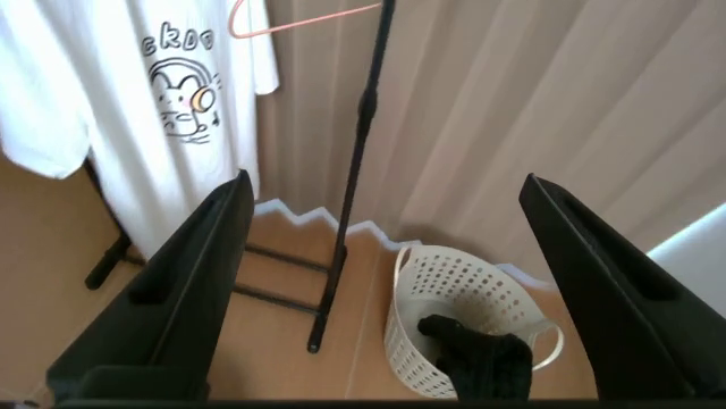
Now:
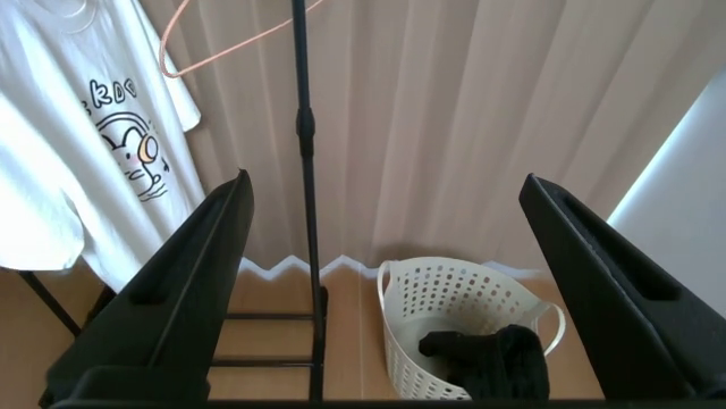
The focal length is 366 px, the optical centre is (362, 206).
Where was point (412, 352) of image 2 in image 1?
[411, 328]
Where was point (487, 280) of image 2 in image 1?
[500, 283]
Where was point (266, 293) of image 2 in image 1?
[290, 237]
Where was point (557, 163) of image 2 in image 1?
[606, 191]
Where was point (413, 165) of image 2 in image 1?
[460, 157]
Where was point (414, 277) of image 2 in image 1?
[431, 262]
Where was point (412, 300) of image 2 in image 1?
[423, 281]
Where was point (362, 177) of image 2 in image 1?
[407, 156]
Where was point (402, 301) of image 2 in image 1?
[414, 280]
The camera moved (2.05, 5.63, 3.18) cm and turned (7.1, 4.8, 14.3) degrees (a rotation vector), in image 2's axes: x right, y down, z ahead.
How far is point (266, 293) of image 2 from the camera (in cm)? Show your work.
Same point in image 1: (290, 237)
Lens distortion: small
Without the rotation = (290, 237) rotated by (-7.1, -4.8, -14.3) degrees = (272, 306)
Parallax in y = 306 - 293 = 13 px
Pixels from centre = 306 - 206 = 100 px
Depth = (focal length · move down - pixels from centre · move ahead) / parallax = (366 · 5.63 - 100 · 3.18) / 13 = (2060.58 - 318) / 13 = 1742.58 / 13 = 134.0 cm
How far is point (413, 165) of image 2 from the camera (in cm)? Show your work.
Same point in image 1: (460, 157)
Lens distortion: small
Without the rotation = (460, 157) rotated by (-7.1, -4.8, -14.3) degrees = (418, 184)
Parallax in y = 184 - 165 = 19 px
Pixels from centre = 184 - 206 = -22 px
Depth = (focal length · move down - pixels from centre · move ahead) / parallax = (366 · 5.63 - (-22) · 3.18) / 19 = (2060.58 - (-69.96)) / 19 = 2130.54 / 19 = 112.1 cm
